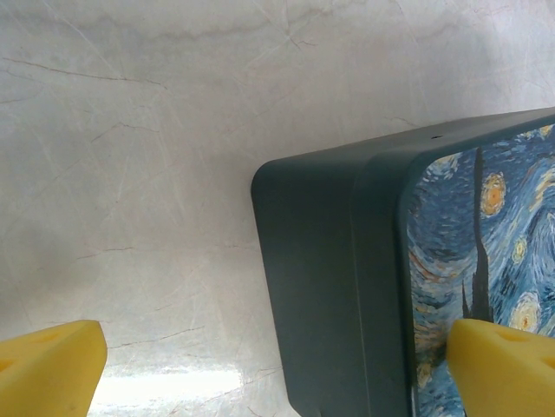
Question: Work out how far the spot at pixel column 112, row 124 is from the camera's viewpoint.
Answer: It's roughly 11.0 cm from the lens.

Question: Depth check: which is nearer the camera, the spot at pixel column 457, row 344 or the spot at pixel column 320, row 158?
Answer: the spot at pixel column 457, row 344

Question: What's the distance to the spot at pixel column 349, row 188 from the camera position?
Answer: 8.8 cm.

